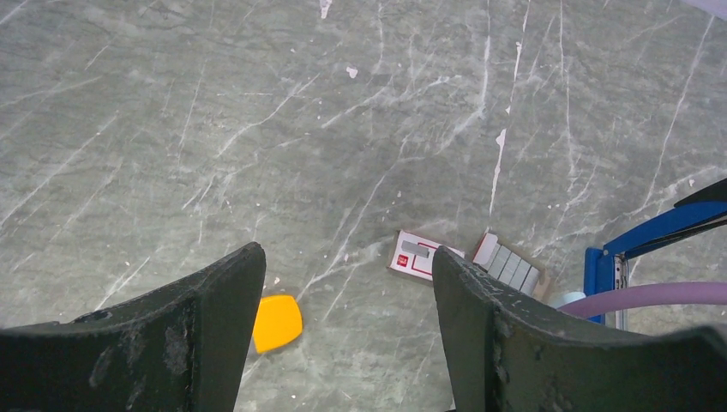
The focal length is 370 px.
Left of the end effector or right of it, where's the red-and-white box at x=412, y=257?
right
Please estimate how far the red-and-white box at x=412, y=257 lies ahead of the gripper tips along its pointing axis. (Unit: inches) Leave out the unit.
4.1
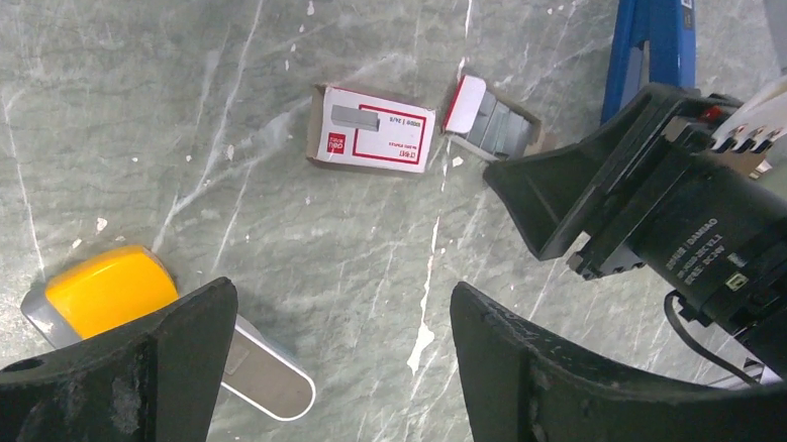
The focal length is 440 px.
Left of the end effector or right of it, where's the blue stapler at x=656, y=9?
right
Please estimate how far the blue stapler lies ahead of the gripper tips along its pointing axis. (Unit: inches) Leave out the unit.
9.3
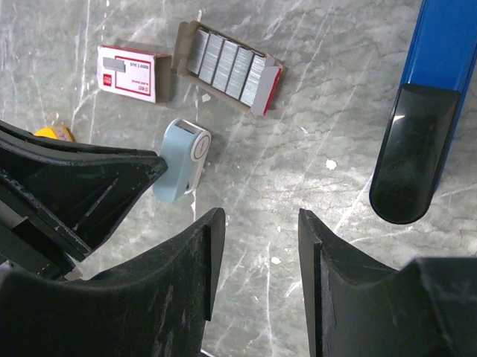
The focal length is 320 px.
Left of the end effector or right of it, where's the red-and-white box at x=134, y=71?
left
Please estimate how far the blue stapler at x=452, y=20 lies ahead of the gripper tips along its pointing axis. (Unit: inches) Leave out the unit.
2.2
